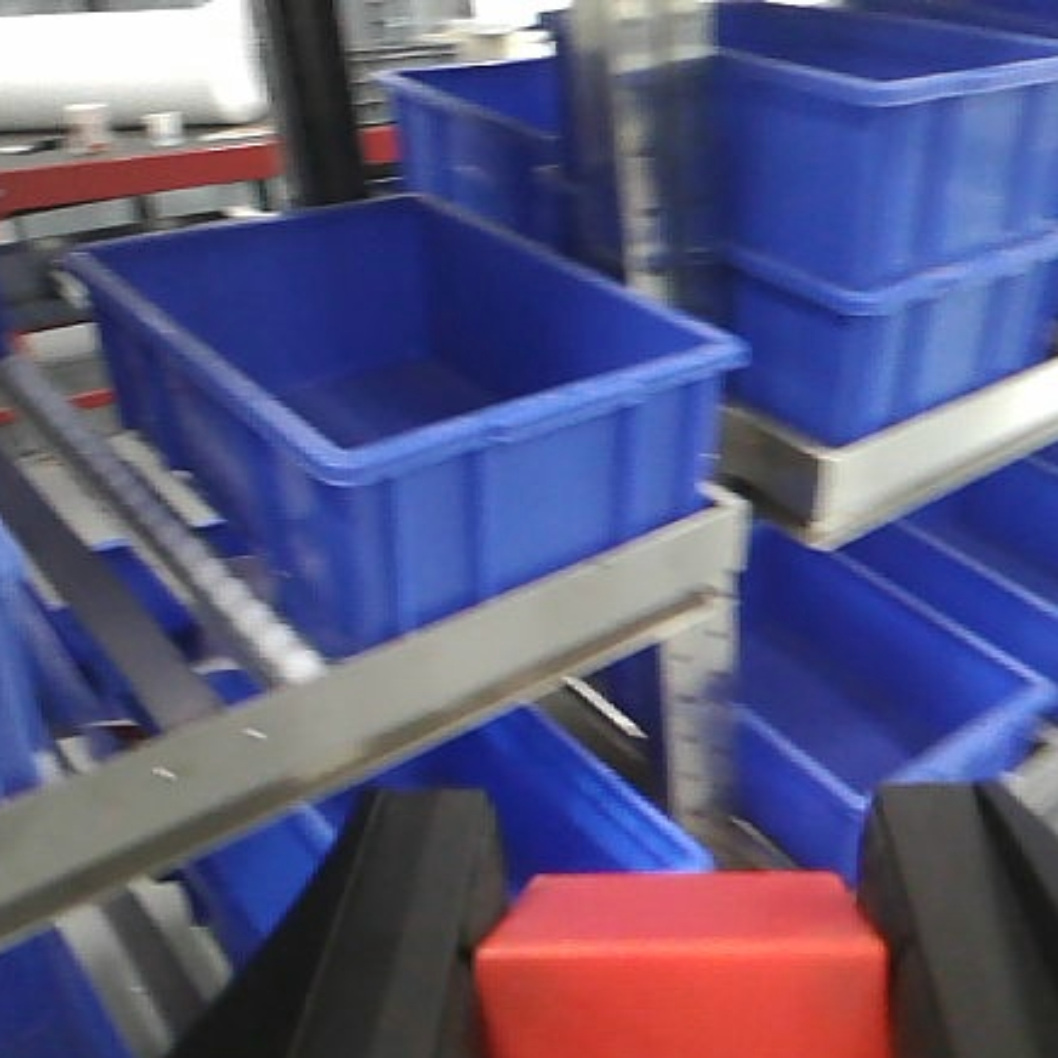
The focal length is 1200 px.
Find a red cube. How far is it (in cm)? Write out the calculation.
Location: (678, 1017)
Opposite edges: (484, 1019), (886, 1019)
Apparent span = 886 − 484 = 402 px
True span ≈ 3.2 cm
Distance from the camera = focal length × true span / apparent span = 1200 × 3.2 / 402 = 9.6 cm
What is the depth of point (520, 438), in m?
0.813
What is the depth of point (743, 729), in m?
1.336
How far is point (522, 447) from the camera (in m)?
0.826
